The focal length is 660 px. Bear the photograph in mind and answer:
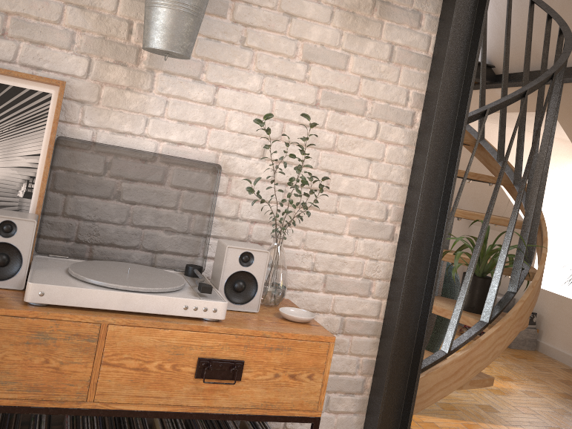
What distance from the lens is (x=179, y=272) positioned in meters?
2.12

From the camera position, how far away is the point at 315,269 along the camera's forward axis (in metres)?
2.34

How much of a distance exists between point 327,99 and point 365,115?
0.16 m

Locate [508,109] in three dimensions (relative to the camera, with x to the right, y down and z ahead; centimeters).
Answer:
(190, -89, 549)

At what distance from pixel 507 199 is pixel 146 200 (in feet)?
17.8

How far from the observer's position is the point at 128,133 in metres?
2.08

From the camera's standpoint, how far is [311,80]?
225 centimetres

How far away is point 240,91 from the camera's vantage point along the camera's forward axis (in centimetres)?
218

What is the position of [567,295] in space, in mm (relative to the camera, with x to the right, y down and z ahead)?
(2863, 818, 6624)

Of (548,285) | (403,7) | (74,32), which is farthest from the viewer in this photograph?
(548,285)

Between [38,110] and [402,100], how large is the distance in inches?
48.4

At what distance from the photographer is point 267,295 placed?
2.10 meters

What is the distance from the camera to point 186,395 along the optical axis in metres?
1.78

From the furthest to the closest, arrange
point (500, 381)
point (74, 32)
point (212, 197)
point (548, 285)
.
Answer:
point (548, 285) → point (500, 381) → point (212, 197) → point (74, 32)

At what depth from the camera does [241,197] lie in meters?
2.22

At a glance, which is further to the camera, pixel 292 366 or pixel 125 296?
pixel 292 366

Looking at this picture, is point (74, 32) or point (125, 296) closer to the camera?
point (125, 296)

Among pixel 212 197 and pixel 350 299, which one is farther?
pixel 350 299

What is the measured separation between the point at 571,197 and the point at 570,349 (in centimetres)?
165

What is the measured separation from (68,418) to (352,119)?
1.31m

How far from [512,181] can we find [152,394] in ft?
9.13

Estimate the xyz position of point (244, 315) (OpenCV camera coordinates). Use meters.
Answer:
(-0.12, 0.29, 1.96)

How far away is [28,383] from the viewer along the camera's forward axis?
5.41 ft
